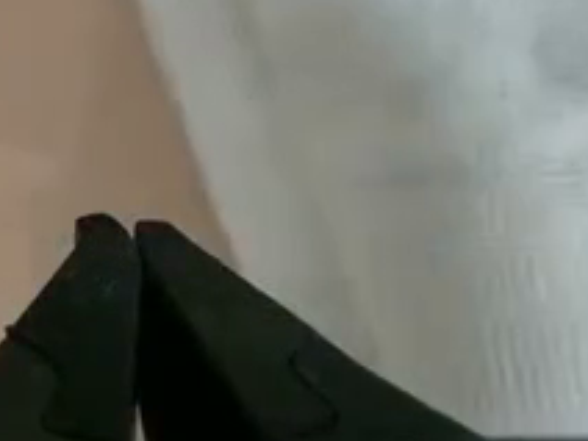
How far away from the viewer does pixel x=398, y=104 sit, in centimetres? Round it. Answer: Roughly 18 cm.
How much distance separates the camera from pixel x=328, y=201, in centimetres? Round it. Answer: Roughly 18 cm.
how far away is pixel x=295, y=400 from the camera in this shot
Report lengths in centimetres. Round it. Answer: Roughly 7 cm.
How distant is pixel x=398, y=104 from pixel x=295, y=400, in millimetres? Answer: Roughly 119 mm.
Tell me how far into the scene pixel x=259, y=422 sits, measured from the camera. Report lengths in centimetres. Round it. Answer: Roughly 6 cm.
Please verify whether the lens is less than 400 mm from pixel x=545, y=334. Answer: Yes.
